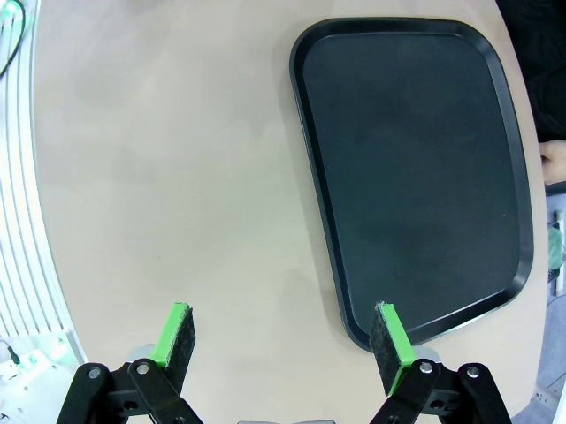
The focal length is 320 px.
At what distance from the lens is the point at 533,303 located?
343mm

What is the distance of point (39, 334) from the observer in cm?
39.9

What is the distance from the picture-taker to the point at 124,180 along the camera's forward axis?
275 mm

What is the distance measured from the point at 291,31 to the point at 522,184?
321mm

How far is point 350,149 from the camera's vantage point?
0.292 metres

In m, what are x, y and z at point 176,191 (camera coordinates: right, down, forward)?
(-0.099, -0.027, 0.281)

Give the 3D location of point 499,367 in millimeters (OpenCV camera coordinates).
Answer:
(304, 209, 345)

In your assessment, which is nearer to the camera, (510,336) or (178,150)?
(178,150)

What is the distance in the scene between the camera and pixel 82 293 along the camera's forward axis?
27.8 centimetres

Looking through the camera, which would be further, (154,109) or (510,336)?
(510,336)

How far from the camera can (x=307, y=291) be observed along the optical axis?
0.993 feet

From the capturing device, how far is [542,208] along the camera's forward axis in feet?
1.088

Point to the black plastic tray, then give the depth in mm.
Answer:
[416, 177], 301 mm

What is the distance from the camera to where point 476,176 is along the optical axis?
310 mm

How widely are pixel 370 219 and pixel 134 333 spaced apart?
0.263 metres

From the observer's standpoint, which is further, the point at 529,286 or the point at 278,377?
the point at 529,286

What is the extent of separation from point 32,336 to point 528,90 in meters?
0.870

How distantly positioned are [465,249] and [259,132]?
25.2 centimetres

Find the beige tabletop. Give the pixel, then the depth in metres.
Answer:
[178,177], 0.281 metres
